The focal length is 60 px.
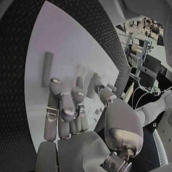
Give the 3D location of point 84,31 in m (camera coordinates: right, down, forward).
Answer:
(-0.005, -0.105, 0.127)

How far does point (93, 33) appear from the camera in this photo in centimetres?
14.5

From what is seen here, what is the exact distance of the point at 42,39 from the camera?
0.08m

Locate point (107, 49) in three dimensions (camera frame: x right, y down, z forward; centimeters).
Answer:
(7.8, -10.9, 20.5)

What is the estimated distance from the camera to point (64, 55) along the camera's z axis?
12.0 centimetres

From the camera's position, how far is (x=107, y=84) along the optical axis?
0.887 ft

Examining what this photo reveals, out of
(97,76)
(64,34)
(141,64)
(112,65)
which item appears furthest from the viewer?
(141,64)

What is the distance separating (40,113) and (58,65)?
10.2 cm

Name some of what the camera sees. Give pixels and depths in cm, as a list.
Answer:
- bar (47,69): 9.4 cm

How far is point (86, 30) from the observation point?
5.17 inches

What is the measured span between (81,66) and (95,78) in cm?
4.5

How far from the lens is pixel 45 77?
98mm

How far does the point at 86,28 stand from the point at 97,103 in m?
0.24

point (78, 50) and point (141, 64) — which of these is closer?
point (78, 50)

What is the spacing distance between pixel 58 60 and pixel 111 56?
0.21m

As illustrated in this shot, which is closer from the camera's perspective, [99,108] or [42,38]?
[42,38]

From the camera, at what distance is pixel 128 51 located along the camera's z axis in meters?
0.94

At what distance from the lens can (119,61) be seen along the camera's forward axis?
0.30m
